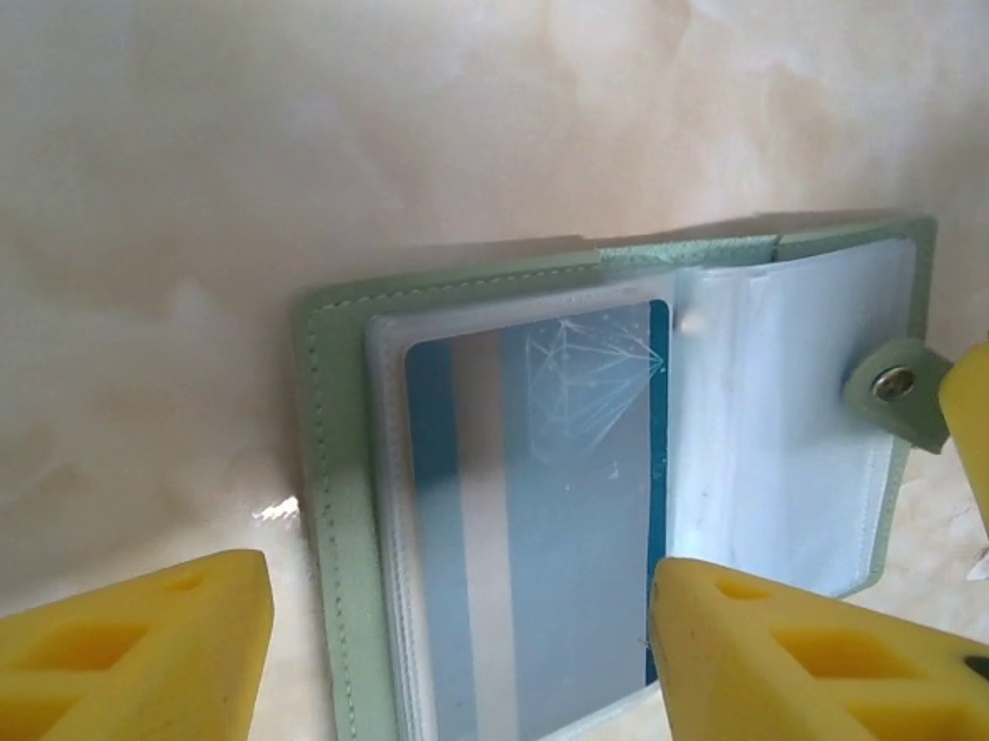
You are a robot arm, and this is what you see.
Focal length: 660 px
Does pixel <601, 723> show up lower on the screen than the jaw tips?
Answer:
yes
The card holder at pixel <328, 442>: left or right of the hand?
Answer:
left
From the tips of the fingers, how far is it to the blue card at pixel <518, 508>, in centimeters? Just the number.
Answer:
3.1
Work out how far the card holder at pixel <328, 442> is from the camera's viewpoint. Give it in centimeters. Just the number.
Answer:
11.0
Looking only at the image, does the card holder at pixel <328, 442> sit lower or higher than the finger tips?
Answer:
higher
